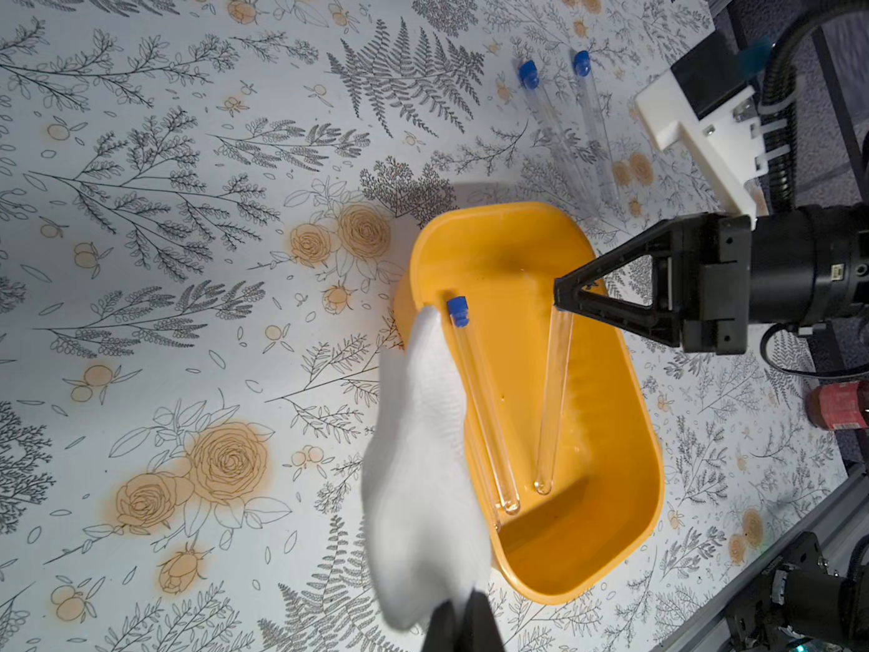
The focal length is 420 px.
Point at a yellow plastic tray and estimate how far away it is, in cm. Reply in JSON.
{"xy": [493, 253], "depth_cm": 34.6}
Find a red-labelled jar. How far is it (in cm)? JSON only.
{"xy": [859, 404], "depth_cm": 52.3}
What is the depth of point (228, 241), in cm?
26.4
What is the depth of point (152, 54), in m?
0.26
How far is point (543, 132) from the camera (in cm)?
42.0
